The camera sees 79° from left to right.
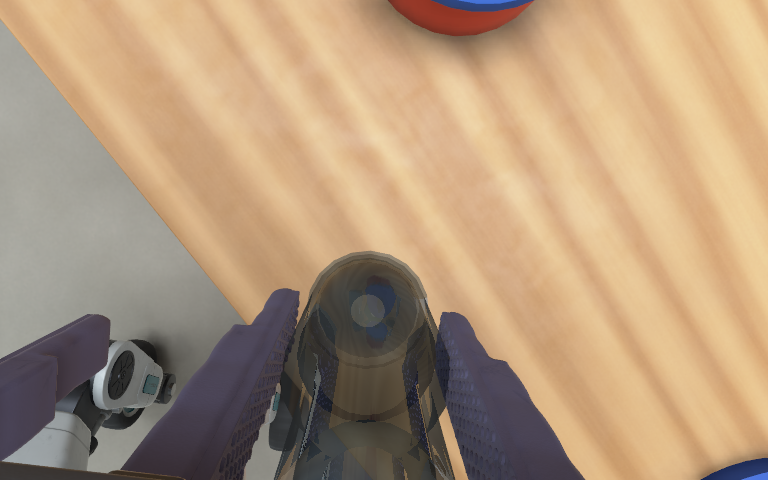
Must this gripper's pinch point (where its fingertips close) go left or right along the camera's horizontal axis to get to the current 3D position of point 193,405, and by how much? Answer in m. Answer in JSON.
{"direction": "left", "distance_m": 0.036}

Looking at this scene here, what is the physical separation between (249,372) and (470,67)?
0.39m

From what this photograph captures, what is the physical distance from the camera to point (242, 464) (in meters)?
0.12

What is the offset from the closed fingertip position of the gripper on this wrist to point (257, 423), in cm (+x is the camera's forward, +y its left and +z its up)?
(-7.5, 2.8, -1.3)

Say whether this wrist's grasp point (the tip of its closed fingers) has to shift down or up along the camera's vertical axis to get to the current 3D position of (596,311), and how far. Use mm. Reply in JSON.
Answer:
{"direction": "down", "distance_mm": 35}

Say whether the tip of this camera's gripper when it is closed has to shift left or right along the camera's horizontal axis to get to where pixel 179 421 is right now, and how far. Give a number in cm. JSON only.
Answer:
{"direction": "left", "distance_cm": 3.7}

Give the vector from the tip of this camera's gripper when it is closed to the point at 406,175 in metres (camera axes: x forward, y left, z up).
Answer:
(0.247, -0.029, 0.100)

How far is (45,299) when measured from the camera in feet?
3.98

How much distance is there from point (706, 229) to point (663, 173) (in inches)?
2.90

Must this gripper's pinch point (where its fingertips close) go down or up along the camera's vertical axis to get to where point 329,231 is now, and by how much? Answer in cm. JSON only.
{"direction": "up", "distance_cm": 4.6}

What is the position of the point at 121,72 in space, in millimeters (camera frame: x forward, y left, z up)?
(430, 241, 154)

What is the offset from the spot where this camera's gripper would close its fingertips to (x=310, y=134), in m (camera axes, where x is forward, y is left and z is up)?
(0.239, 0.062, 0.137)

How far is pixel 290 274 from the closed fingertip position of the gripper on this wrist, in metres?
0.27

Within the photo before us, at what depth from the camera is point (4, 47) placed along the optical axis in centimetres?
111.8

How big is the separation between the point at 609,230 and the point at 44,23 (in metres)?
0.56

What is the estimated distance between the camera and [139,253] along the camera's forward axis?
1201mm

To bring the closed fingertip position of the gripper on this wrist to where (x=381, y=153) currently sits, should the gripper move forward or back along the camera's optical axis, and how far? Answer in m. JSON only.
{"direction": "forward", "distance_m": 0.243}

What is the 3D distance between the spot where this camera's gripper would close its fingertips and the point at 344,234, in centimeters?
25.9

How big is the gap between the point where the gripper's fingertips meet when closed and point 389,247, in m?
0.26

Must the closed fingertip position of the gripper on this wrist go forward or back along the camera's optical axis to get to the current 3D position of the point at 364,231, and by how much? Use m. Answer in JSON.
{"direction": "forward", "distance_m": 0.254}
